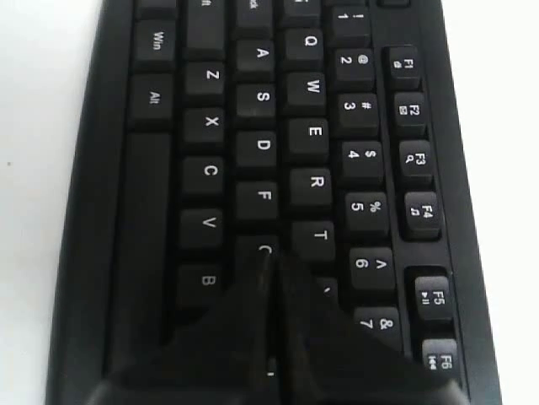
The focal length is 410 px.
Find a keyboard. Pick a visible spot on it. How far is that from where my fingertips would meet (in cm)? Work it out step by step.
Where the fingertips would meet: at (274, 302), depth ≈ 12.0 cm
Keyboard: at (249, 126), depth ≈ 15.4 cm
Forward = object depth − fingertip depth = 15.4 − 12.0 = 3.4 cm
Right of the fingertips ≈ -0.9 cm
Down from the fingertips ≈ -5.6 cm
Straight-line distance = √(forward² + right² + down²) = √(3.4² + (-0.9)² + (-5.6)²) = 6.6 cm
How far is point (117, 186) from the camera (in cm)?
14.9
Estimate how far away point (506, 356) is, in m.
0.153
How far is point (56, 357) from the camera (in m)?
0.138
